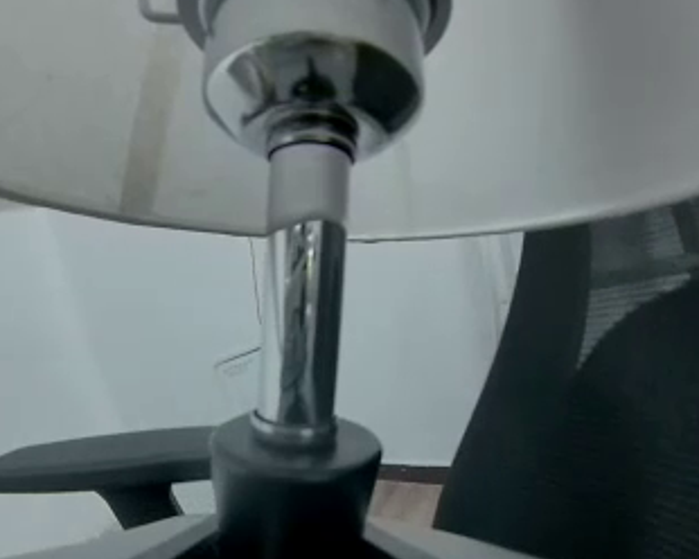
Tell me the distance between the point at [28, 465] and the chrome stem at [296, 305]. around 30.6 centimeters
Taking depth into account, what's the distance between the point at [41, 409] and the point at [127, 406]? around 23.3 centimeters
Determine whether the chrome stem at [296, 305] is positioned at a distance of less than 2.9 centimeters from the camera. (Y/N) N
